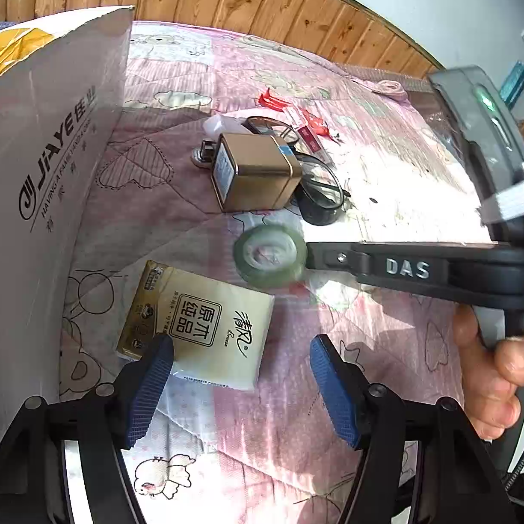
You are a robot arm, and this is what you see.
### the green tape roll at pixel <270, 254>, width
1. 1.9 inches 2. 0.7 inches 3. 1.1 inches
1. 1.9 inches

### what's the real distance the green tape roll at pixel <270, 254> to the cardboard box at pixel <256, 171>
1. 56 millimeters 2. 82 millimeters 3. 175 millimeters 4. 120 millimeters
1. 56 millimeters

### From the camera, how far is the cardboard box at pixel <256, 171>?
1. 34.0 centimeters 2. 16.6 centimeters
2. 16.6 centimeters

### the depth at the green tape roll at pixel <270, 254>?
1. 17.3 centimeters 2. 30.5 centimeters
1. 17.3 centimeters

